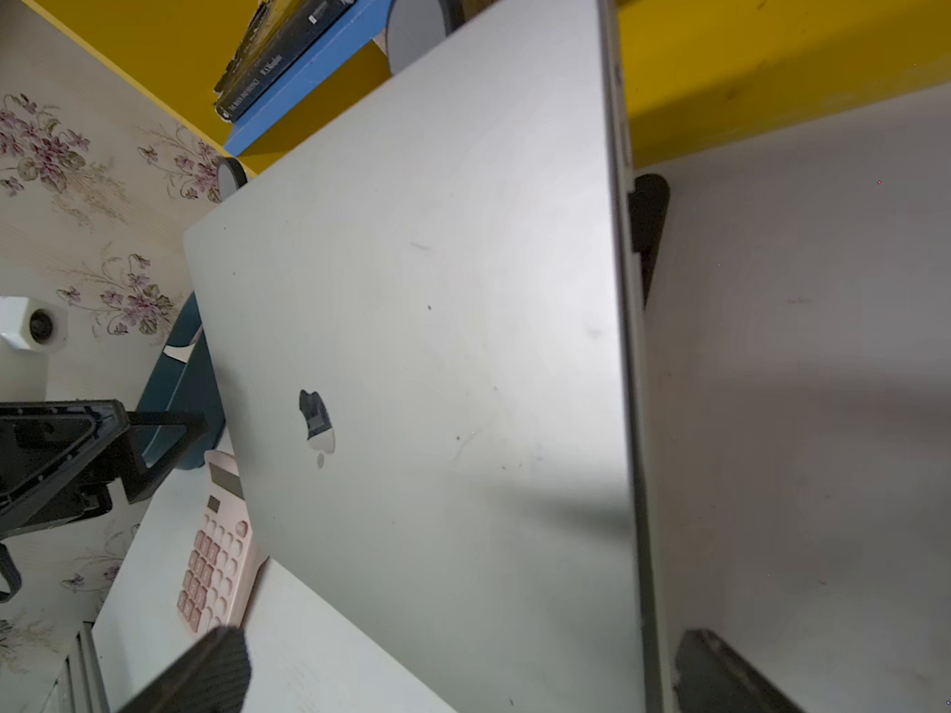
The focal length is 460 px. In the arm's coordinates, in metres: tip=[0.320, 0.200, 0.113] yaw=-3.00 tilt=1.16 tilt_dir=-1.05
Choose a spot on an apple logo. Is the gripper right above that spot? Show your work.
Apple logo: pixel (320, 439)
Going straight down, the gripper lands at: (577, 666)
Offset right in the picture ≈ -0.105 m
Offset up in the picture ≈ 0.090 m
Picture right, in the arm's axes = (cos(yaw), sin(yaw)) = (cos(-3.00), sin(-3.00)) = (-0.990, -0.141)
Picture up, in the arm's axes = (-sin(yaw), cos(yaw)) = (0.141, -0.990)
Move = offset right * picture right + offset up * picture up = -0.105 * (-0.990, -0.141) + 0.090 * (0.141, -0.990) = (0.117, -0.074) m
New position = tip + move = (0.320, 0.200) + (0.117, -0.074) = (0.437, 0.126) m
Distance to move = sqrt(0.117^2 + (-0.074)^2) = 0.138 m
Lined up (within 0.02 m)? 0.138 >= 0.02, so no
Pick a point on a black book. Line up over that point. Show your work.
Black book: pixel (238, 79)
Going straight down, the gripper lands at: (577, 666)
Offset right in the picture ≈ -0.175 m
Offset up in the picture ≈ 0.369 m
Picture right, in the arm's axes = (cos(yaw), sin(yaw)) = (cos(-3.00), sin(-3.00)) = (-0.990, -0.141)
Picture up, in the arm's axes = (-sin(yaw), cos(yaw)) = (0.141, -0.990)
Move = offset right * picture right + offset up * picture up = -0.175 * (-0.990, -0.141) + 0.369 * (0.141, -0.990) = (0.225, -0.341) m
New position = tip + move = (0.320, 0.200) + (0.225, -0.341) = (0.545, -0.141) m
Distance to move = sqrt(0.225^2 + (-0.341)^2) = 0.409 m
Lined up before moving (within 0.02 m)? 0.409 >= 0.02, so no
